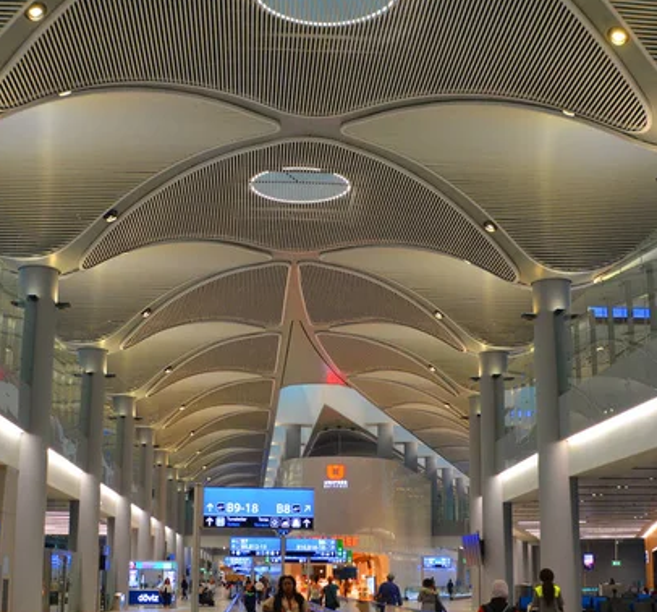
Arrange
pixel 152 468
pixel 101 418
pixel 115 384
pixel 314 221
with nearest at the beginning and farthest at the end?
pixel 314 221, pixel 101 418, pixel 115 384, pixel 152 468

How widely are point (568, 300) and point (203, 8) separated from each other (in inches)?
525

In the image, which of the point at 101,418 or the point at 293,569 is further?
the point at 293,569

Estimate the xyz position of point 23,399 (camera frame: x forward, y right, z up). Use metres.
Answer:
(24.21, -6.53, -1.99)

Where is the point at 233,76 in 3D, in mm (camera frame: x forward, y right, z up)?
(17549, -1459, 3526)

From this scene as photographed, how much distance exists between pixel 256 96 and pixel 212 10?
289 centimetres

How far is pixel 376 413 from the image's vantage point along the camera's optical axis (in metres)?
57.5

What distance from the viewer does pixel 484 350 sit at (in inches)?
1287

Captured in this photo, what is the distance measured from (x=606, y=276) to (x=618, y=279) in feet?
9.23

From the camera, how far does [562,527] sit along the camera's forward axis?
24291 mm

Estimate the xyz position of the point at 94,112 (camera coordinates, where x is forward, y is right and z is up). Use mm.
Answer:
(19312, -3975, 3286)

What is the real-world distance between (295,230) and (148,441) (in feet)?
83.8

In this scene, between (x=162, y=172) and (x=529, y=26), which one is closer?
(x=529, y=26)

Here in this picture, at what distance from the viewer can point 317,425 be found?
58786 millimetres

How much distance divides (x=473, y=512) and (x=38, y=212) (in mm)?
19211

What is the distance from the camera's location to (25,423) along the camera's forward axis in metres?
24.3

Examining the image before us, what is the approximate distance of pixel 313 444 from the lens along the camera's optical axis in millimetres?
64629

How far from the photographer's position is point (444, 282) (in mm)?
29010

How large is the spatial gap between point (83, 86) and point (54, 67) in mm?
791

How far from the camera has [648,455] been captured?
20.4 m

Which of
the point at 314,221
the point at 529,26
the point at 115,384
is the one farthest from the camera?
the point at 115,384

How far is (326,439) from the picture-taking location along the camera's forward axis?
65958mm

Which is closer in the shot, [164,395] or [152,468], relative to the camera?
[164,395]
